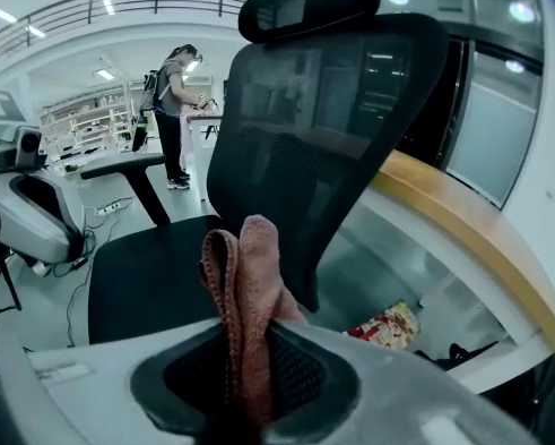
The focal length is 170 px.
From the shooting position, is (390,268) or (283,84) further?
(390,268)

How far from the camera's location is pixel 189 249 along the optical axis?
0.447m

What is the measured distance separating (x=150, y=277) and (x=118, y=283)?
92 millimetres

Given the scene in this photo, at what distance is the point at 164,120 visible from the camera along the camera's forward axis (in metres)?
1.281

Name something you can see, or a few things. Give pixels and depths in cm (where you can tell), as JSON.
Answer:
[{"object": "pink cloth", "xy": [245, 275]}, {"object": "chair", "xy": [338, 112], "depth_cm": 22.5}]

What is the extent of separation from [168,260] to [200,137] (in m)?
1.193

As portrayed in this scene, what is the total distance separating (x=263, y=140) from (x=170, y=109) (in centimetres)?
151.5

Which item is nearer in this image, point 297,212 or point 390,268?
point 297,212

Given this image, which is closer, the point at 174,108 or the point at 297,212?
the point at 297,212

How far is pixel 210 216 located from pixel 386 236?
1.609m

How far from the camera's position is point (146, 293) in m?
0.308

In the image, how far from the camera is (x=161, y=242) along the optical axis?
1.448 feet

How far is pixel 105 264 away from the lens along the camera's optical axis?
329 mm

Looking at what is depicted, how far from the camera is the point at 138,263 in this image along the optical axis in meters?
0.364

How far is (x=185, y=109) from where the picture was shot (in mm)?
1250

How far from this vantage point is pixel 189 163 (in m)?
2.428

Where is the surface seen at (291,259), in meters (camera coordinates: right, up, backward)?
(0.025, -0.067, -0.305)

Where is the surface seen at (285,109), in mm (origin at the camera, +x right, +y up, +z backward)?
(20, 207, -291)
